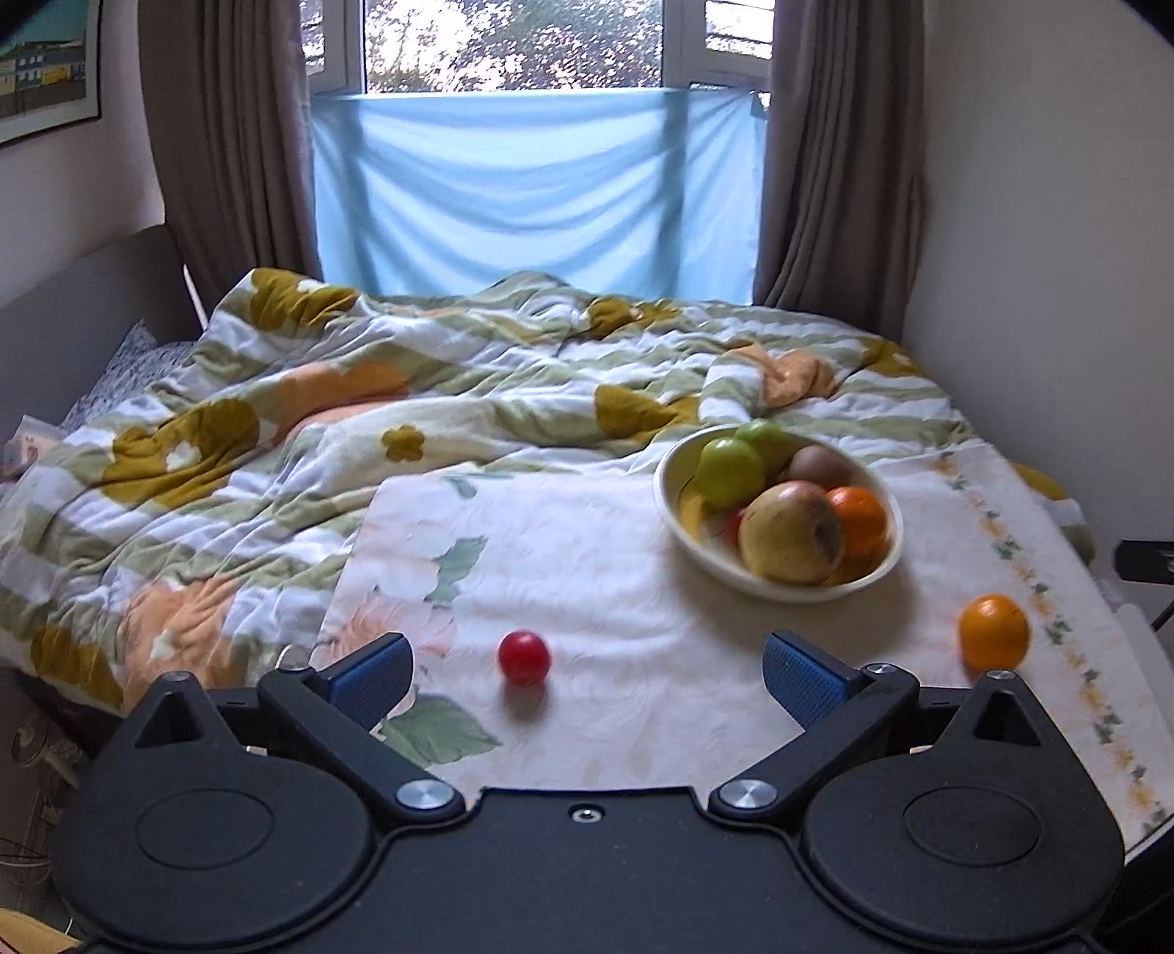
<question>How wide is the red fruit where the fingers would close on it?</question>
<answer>I'd estimate 3.0 cm.</answer>
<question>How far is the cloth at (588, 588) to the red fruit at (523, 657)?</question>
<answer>Approximately 8.1 cm.</answer>
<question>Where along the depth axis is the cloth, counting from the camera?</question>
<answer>Roughly 35.8 cm from the viewpoint.</answer>
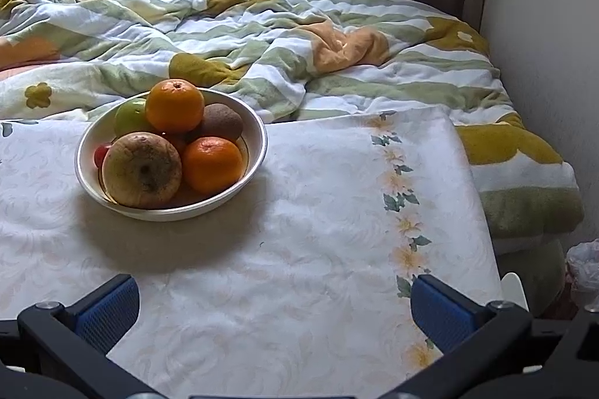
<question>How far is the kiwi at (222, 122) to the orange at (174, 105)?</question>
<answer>Approximately 5.5 cm.</answer>
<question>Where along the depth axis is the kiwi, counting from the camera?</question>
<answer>Roughly 42.9 cm from the viewpoint.</answer>
